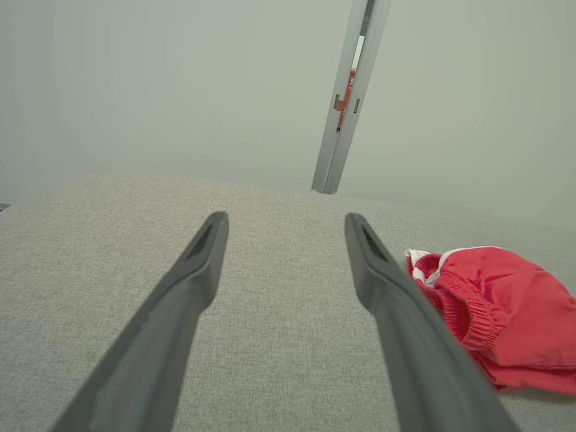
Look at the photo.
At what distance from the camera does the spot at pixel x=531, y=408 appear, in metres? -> Around 0.228 m.
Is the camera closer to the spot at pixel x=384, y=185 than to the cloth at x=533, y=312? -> Nope.
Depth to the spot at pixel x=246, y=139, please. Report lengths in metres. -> Around 0.749 m.
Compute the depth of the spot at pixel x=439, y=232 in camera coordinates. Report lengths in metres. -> Around 0.443 m.
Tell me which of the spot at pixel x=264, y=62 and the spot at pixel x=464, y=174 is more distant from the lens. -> The spot at pixel x=464, y=174.
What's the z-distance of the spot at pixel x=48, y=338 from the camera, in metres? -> Around 0.204 m.
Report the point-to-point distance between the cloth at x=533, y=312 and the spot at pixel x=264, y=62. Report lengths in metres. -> Around 0.655 m.
